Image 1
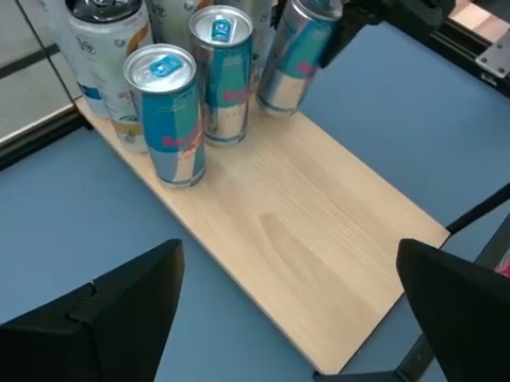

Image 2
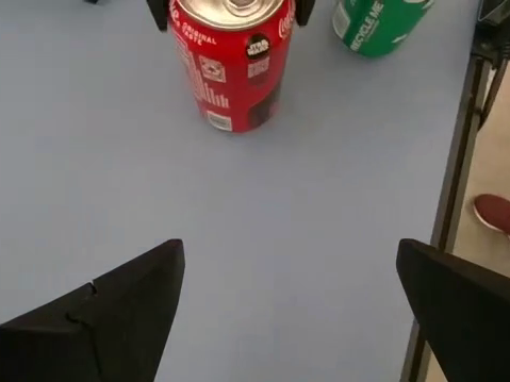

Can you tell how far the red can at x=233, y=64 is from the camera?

0.171 meters

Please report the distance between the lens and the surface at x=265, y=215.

0.265 meters

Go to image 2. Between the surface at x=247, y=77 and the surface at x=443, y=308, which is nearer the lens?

The surface at x=443, y=308

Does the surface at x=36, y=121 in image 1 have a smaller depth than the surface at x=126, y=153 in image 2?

No

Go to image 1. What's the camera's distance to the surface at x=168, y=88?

0.249 meters

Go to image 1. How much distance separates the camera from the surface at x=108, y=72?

0.282 meters

